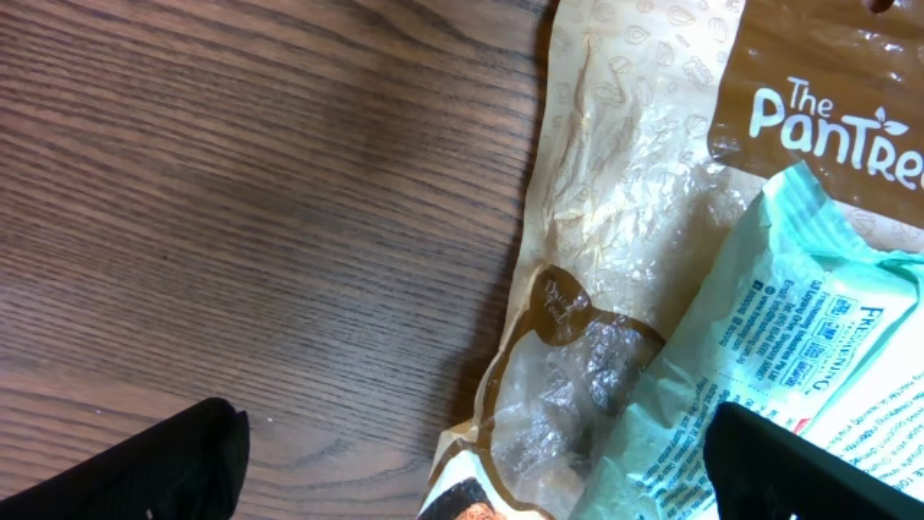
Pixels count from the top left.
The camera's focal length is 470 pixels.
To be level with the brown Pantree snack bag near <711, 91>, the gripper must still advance 2 in.
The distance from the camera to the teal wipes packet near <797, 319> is 4 in.
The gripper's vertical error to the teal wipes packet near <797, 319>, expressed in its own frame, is 1 in up.
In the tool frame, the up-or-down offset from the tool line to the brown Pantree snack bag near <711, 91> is 2 in up.
